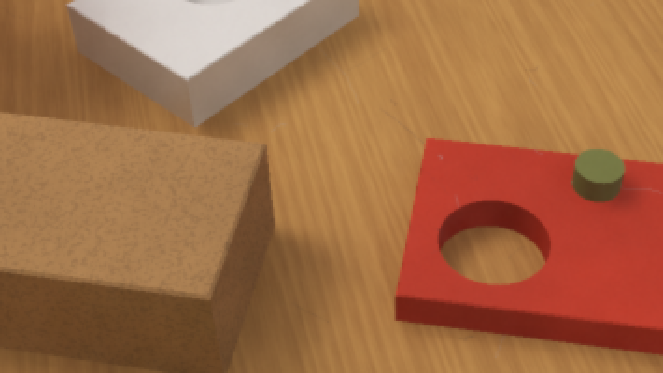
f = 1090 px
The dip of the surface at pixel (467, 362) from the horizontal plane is 0°.
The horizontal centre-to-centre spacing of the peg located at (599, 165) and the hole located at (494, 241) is 3.8 cm.
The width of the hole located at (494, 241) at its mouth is 3.1 cm.
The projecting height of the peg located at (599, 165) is 0.8 cm.
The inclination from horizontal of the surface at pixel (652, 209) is 0°.
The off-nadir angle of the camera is 44°.
